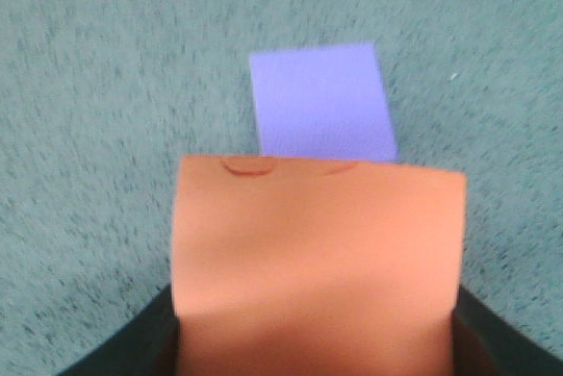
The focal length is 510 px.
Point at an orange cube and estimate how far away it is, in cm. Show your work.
Position in the image: (320, 311)
Opposite edges: (175, 310), (451, 313)
Size in pixels = √((451 - 175)² + (313 - 310)²) = 276 px
Real size ≈ 5.3 cm
Distance = focal length · real size / size in pixels = 510 · 5.3 / 276 = 9.8 cm
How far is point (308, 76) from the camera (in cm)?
23.7
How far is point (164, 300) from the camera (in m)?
0.103
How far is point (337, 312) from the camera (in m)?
0.097
